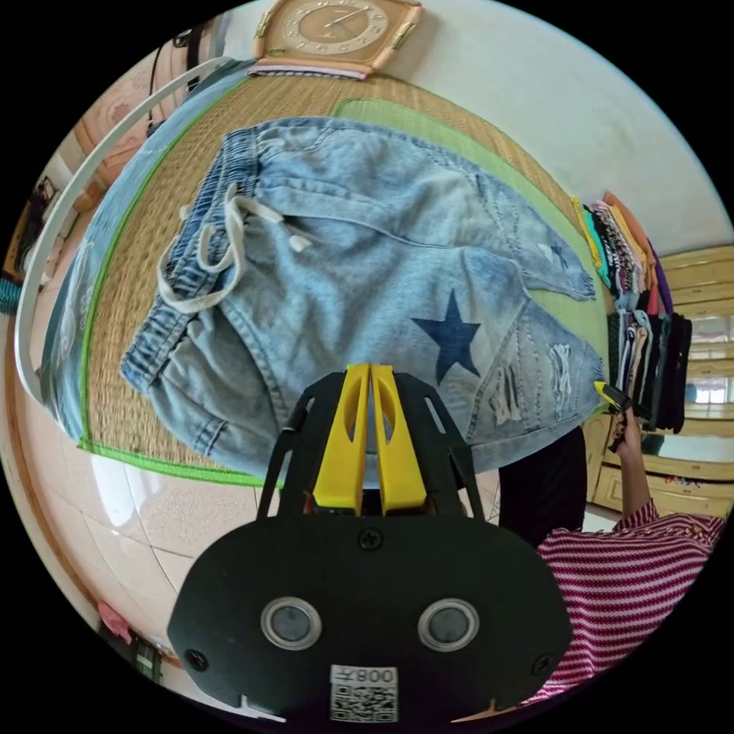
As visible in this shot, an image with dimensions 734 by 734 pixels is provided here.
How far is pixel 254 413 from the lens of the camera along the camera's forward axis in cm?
15.4

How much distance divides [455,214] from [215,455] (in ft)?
1.28

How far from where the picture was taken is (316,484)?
0.06 metres

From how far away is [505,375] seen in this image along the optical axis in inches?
10.54

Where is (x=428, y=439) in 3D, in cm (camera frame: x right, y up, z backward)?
(2.3, -2.8, -7.9)

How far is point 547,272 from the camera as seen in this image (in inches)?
13.45

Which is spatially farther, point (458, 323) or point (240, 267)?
point (458, 323)

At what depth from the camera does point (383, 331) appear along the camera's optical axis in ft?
0.68

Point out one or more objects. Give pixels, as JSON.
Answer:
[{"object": "clock", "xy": [337, 29]}, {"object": "woven green mat", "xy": [127, 305]}]

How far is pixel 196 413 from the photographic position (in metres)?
0.13

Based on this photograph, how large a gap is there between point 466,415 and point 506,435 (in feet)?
0.30

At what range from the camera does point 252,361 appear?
16.4 cm

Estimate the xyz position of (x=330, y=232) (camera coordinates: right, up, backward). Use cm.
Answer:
(-3.5, 13.0, -18.8)

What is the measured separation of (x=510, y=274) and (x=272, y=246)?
0.33m

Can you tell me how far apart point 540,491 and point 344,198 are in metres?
0.55

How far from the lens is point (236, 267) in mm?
157

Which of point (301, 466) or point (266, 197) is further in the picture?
point (266, 197)

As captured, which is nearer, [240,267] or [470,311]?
[240,267]
